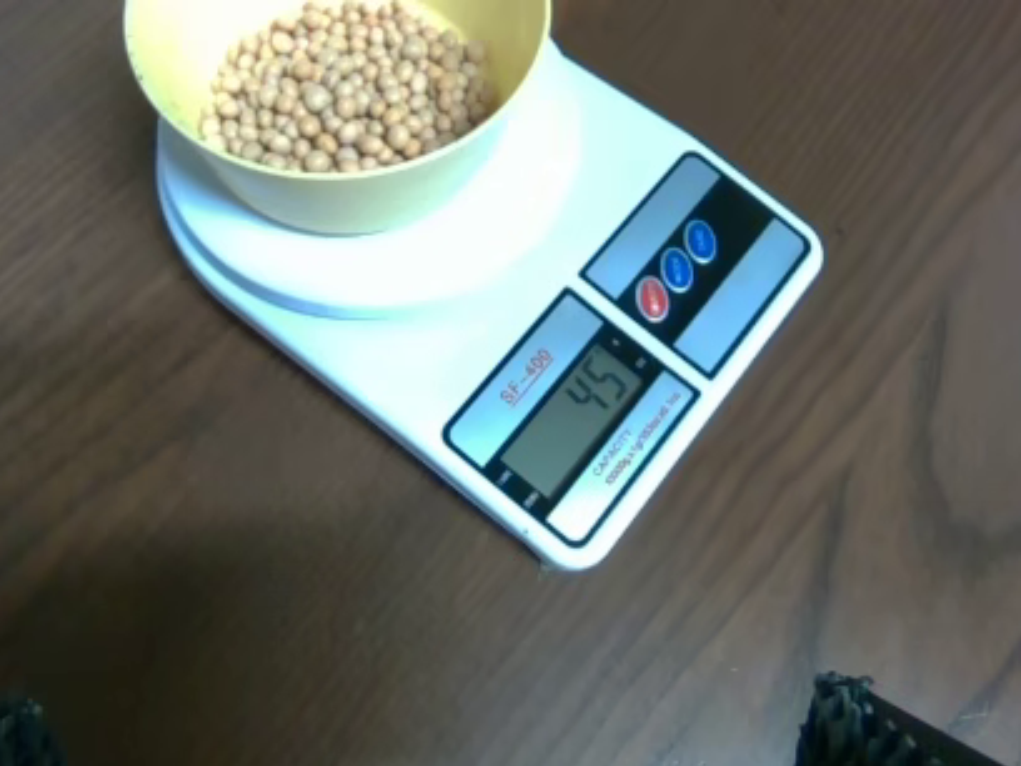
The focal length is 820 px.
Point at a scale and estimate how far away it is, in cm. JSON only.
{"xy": [541, 326], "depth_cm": 26.0}
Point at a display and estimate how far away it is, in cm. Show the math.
Pixel: (596, 389)
Edges: (548, 401), (597, 440)
Span in the image = sqrt((597 - 548)^2 + (440 - 401)^2) = 63 px
Actual span: about 1.9 cm
Distance from the camera = focal length * actual span / span in the image = 820 * 1.9 / 63 = 24.7 cm
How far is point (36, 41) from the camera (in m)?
0.328
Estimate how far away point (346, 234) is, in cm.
24.7
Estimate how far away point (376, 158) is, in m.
0.244
